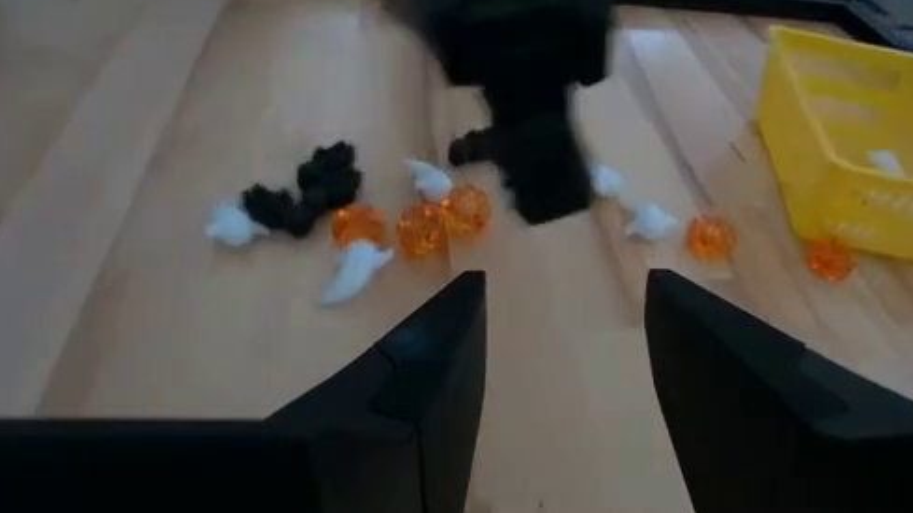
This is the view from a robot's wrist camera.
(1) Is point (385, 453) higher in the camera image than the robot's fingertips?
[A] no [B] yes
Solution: [A] no
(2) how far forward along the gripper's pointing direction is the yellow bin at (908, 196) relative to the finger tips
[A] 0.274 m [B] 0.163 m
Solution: [B] 0.163 m
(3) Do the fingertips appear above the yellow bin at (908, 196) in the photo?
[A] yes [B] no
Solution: [B] no
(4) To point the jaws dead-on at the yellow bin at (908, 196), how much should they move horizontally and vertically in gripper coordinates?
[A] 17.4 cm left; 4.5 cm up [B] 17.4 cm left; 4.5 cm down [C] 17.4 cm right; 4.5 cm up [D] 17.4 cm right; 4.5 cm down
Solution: [D] 17.4 cm right; 4.5 cm down
